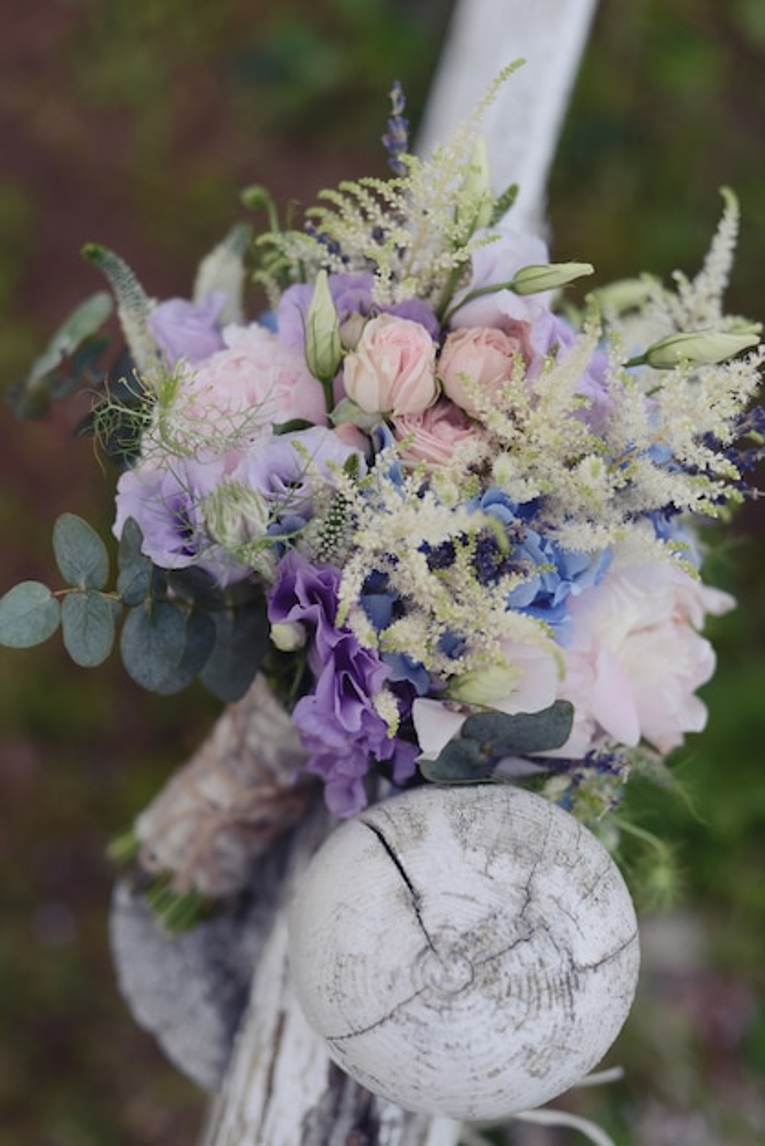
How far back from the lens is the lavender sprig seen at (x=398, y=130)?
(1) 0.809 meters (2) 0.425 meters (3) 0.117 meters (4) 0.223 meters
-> 1
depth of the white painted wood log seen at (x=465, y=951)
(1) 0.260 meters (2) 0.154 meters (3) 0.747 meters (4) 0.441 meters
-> 3
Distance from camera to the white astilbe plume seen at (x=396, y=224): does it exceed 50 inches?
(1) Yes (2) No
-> 2
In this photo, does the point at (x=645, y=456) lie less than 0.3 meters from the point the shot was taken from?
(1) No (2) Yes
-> 1
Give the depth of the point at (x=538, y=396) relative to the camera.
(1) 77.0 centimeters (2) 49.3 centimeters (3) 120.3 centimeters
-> 1
